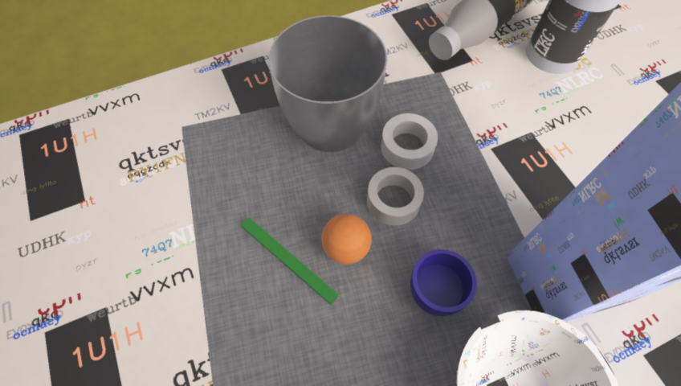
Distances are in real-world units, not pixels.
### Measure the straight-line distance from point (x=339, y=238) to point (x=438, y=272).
Roughly 0.088 metres.

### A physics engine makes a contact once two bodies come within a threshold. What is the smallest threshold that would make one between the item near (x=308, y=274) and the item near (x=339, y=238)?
Roughly 0.018 metres.

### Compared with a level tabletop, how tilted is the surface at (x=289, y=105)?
Roughly 87°.

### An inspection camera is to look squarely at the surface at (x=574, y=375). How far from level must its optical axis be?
Roughly 25°.

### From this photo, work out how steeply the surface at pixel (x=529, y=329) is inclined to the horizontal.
Roughly 70°.

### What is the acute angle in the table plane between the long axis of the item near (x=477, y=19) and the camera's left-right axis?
Roughly 44°.

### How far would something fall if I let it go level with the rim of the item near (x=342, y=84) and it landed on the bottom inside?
Roughly 0.083 metres.

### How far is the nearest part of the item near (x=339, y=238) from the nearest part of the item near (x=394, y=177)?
Roughly 0.018 metres.

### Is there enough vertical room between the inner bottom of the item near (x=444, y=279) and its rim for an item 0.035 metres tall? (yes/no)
No.

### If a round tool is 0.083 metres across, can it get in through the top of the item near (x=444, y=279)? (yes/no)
No.

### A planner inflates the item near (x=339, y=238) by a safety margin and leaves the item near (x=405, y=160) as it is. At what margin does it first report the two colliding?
Roughly 0.072 metres.

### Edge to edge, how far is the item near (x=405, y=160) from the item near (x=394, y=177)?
Roughly 0.011 metres.

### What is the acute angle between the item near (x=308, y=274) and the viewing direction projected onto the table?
Roughly 49°.

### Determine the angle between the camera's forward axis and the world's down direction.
Roughly 28°.

